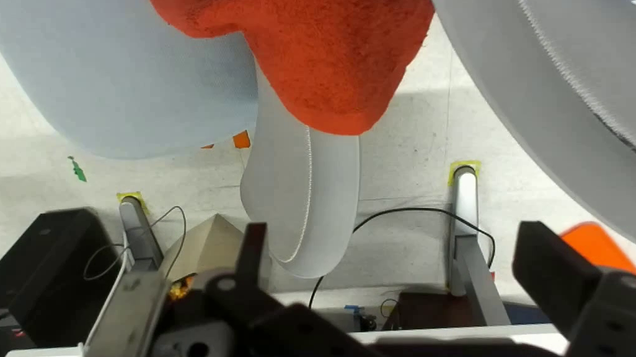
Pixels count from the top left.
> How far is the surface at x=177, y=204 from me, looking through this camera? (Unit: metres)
The estimated depth of the surface at x=177, y=204 from the camera is 1.491 m.
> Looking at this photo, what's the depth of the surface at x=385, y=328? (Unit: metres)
The distance between the lens and the surface at x=385, y=328 is 1.640 m.
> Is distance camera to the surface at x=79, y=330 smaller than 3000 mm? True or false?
true
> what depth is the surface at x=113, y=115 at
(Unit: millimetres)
The distance from the camera to the surface at x=113, y=115 is 817 mm.
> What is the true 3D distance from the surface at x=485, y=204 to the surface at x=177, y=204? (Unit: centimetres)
A straight line from the surface at x=485, y=204 to the surface at x=177, y=204 would be 97.0 cm long.
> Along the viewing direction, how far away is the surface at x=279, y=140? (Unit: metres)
Seen from the camera, the surface at x=279, y=140 lies at a depth of 0.479 m.
